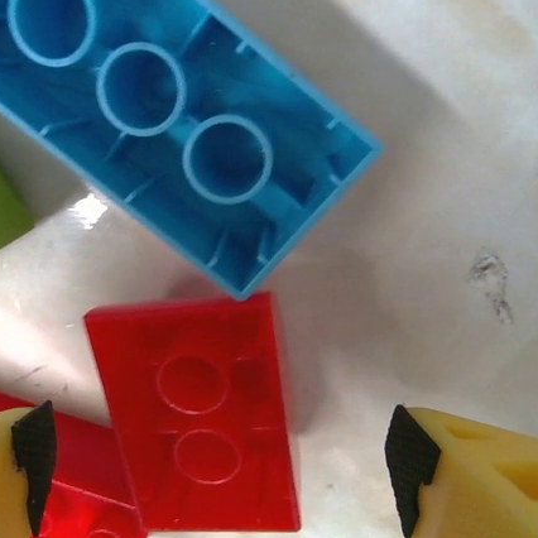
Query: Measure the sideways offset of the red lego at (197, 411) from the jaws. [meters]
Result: Left 0.004 meters.
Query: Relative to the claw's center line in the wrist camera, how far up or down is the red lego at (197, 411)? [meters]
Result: Up 0.007 meters.
